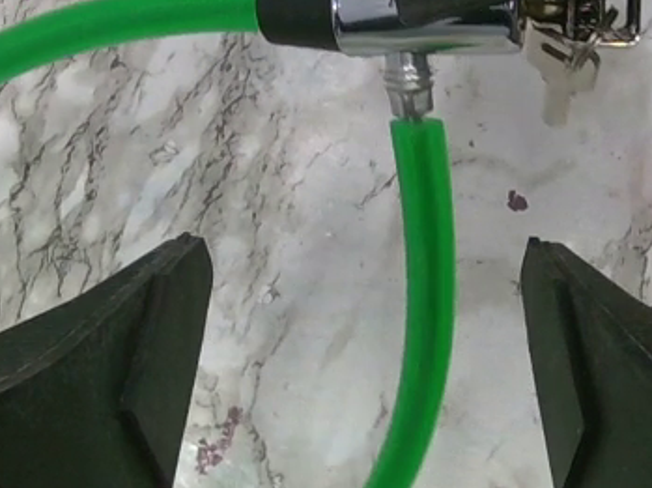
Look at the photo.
Relative to my gripper, is the key at (570, 57) on the left or the right?
right

How far must the fingertips go to be at the cylinder at (367, 10)? Roughly is fine.
around 5 cm

Would the hand remain short of the key at (570, 57) following a 2 cm forward move along its axis? Reply YES or NO.
YES

